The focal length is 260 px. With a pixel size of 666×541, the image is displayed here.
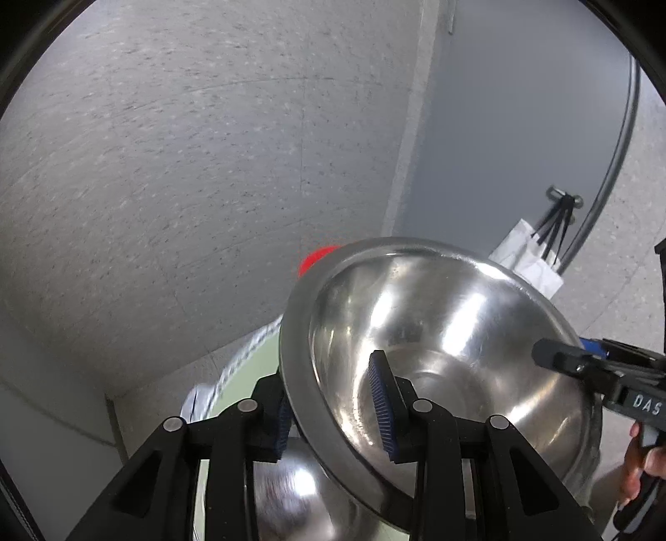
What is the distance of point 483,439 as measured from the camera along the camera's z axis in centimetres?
6.5

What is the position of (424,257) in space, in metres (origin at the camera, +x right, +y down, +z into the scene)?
(0.072, -0.023, 0.188)

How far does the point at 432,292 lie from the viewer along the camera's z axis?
0.193 m

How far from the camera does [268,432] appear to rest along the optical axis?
7.5cm

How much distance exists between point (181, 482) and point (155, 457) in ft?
0.039

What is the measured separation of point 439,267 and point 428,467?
0.534ft

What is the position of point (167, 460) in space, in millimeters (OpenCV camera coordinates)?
(-47, 50, 51)

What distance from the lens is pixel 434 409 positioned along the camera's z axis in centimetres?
7.8

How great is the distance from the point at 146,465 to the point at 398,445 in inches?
3.10

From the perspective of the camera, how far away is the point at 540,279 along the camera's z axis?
33.46 inches

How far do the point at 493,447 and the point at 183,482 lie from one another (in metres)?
0.094

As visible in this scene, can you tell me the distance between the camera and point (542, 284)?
85.1 cm

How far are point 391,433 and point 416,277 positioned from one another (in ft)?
0.449

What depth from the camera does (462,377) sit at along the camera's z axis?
0.193 meters

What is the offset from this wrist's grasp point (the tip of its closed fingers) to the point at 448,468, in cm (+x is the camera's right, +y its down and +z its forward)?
(3.2, 1.3, -7.9)

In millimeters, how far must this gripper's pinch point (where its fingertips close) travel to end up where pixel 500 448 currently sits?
93

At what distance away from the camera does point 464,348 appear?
0.632 ft

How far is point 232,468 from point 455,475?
5.8cm

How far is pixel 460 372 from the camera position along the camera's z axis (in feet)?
0.634

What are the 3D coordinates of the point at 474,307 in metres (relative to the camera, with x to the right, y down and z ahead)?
(0.121, 0.017, 0.193)
